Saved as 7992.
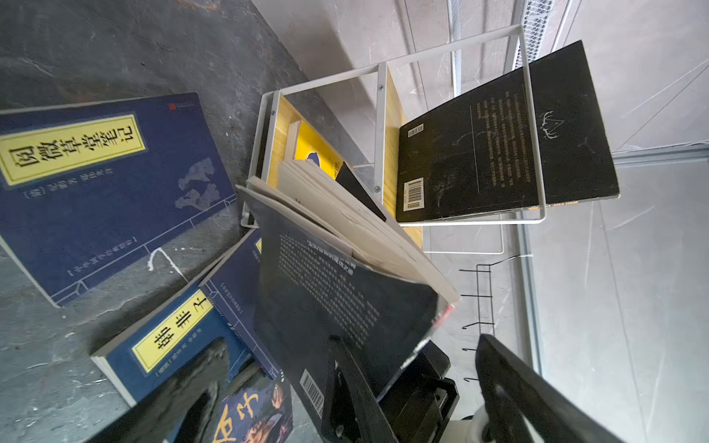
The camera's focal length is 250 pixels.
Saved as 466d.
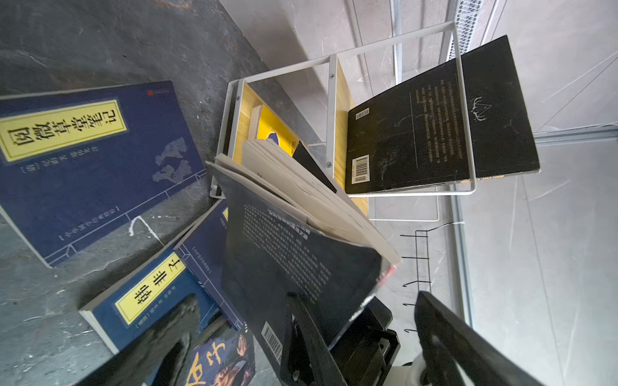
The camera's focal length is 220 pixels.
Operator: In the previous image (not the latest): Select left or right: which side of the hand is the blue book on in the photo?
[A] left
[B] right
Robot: A
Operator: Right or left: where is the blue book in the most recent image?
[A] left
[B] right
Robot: A
